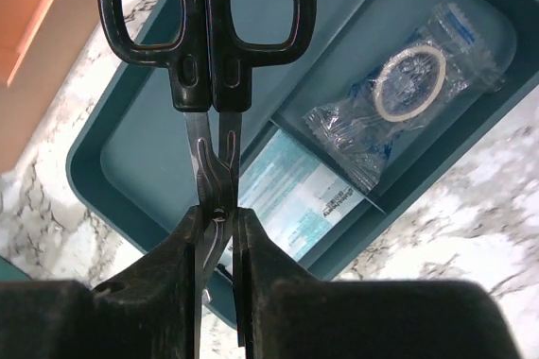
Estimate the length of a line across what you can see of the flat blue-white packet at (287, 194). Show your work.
Actual size ≈ 5.7 cm
Opposite edges: (251, 164), (329, 228)
Apparent size = sqrt((329 - 251)^2 + (228 - 164)^2) = 101 px
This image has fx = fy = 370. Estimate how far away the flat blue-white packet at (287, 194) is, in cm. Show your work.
Depth = focal length * actual size / apparent size = 370 * 5.7 / 101 = 20.9 cm
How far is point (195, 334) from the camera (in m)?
0.10
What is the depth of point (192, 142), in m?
0.13
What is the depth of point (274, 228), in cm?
21.6
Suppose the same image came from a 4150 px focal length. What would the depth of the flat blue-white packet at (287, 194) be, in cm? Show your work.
Depth = focal length * actual size / apparent size = 4150 * 5.7 / 101 = 234.2 cm
